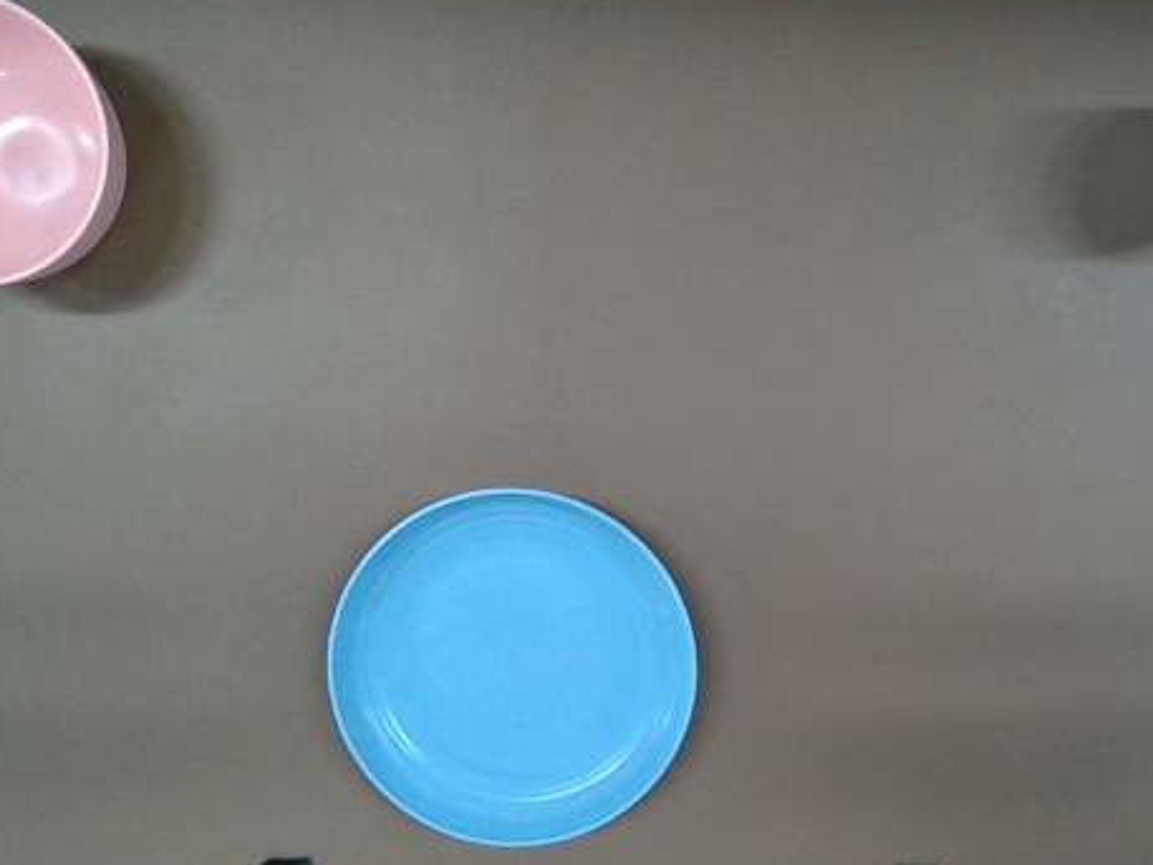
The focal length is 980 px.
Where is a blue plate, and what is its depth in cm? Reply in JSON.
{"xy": [510, 641], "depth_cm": 54.2}
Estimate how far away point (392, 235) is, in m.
0.518
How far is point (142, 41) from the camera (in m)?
0.504
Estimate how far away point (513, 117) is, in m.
0.512
